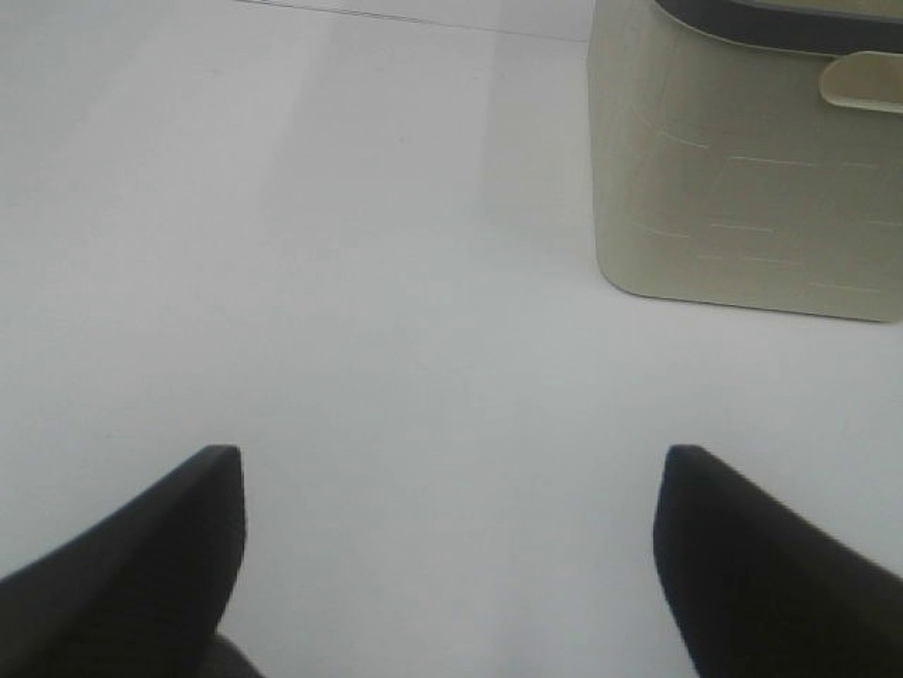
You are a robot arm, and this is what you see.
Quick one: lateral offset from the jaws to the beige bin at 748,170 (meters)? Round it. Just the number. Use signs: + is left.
-0.16
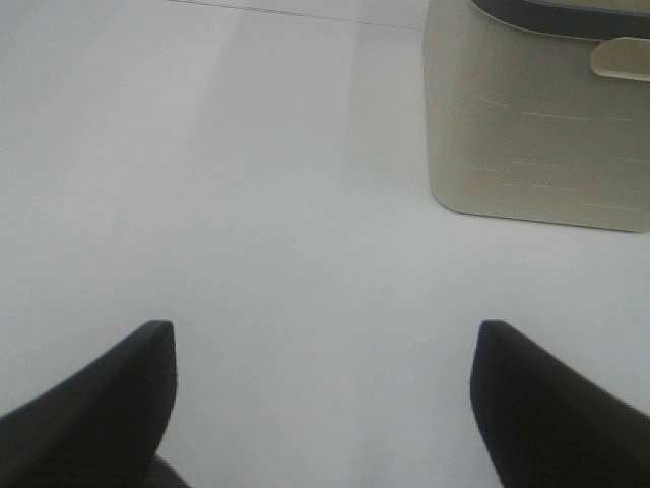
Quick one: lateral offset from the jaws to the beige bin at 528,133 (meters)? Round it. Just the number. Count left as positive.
-0.16
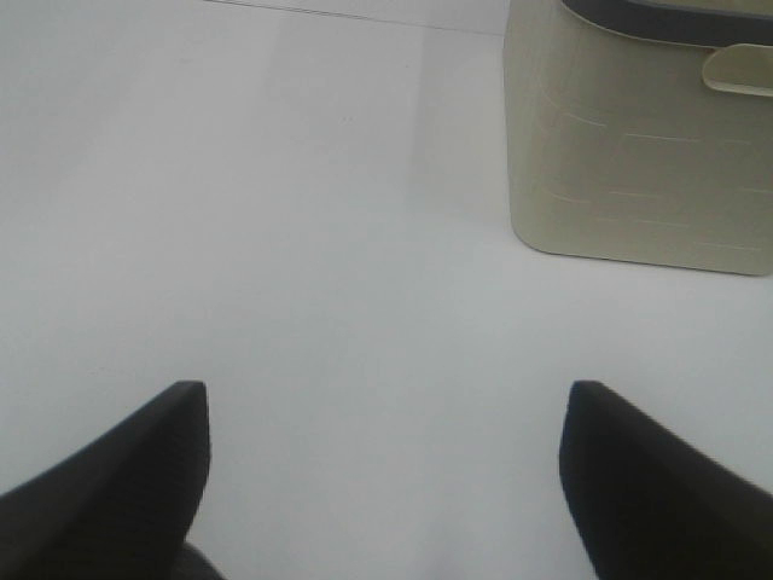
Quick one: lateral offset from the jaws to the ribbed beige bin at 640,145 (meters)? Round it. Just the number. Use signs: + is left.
-0.16
